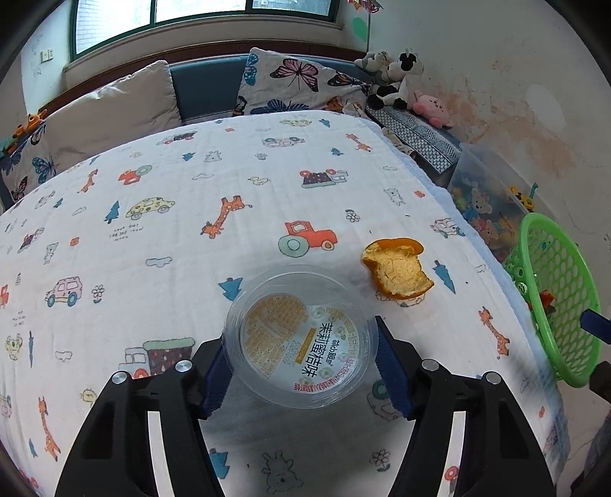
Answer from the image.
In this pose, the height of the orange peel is 23 millimetres.
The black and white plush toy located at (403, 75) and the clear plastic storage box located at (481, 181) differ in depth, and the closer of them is the clear plastic storage box.
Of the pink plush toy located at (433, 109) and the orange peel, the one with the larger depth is the pink plush toy.
